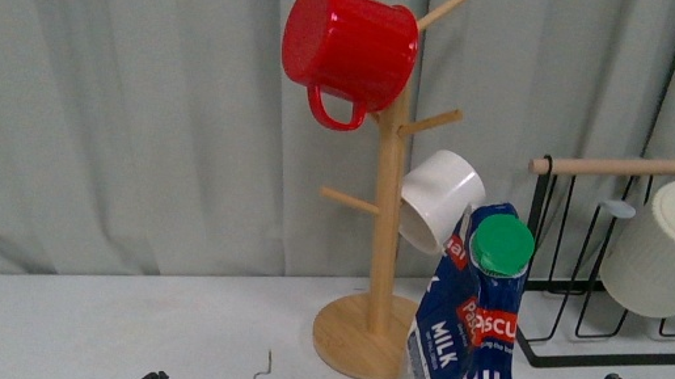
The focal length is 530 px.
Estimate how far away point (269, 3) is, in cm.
43.1
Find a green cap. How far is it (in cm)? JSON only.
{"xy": [502, 240], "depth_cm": 26.0}
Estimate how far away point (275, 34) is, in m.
0.44
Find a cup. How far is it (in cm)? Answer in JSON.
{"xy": [350, 43], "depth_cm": 31.8}
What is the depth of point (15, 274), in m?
0.61
